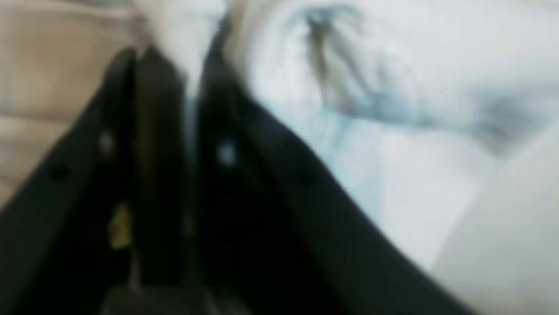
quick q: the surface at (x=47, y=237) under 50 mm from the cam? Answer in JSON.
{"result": false}
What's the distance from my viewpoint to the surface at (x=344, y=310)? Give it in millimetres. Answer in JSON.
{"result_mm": 63}
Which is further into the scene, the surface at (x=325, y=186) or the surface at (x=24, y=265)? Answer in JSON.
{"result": "surface at (x=325, y=186)"}
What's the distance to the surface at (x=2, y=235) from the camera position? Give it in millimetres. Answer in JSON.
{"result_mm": 67}
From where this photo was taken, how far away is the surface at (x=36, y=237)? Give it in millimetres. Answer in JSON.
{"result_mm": 67}
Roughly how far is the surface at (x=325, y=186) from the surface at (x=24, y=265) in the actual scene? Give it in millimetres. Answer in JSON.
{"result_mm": 44}
